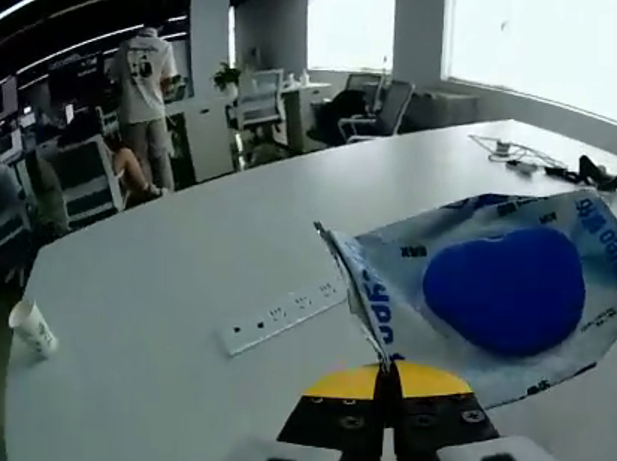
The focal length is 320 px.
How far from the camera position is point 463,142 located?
108.0 cm

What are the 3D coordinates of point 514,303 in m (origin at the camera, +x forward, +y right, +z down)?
(0.135, 0.105, 0.039)

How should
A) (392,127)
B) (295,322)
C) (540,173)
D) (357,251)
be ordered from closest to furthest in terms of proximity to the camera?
(357,251) → (295,322) → (540,173) → (392,127)

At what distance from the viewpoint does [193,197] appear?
0.798 metres

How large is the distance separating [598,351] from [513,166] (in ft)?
3.032

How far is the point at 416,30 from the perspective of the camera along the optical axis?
7.699ft

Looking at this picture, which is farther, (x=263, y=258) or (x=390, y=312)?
(x=263, y=258)

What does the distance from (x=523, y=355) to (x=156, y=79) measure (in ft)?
8.242

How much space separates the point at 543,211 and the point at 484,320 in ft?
0.316

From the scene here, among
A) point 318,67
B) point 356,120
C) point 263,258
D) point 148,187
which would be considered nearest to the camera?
point 263,258

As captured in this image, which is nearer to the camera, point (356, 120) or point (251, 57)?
point (356, 120)

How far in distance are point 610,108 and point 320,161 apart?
1.959 metres

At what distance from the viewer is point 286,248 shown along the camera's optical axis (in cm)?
56.5

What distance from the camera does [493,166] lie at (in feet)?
2.779

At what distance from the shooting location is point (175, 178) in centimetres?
288.2

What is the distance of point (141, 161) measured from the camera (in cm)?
219.7

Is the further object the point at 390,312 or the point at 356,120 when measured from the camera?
the point at 356,120

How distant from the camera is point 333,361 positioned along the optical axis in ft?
1.154

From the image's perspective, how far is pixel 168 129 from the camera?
2626 millimetres

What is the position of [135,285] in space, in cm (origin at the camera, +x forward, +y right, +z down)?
(50.6, -32.0, 9.6)

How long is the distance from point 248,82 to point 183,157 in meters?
0.935

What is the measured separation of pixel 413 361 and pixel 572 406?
300mm

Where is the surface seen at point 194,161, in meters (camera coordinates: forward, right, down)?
(2.870, -1.118, -0.644)
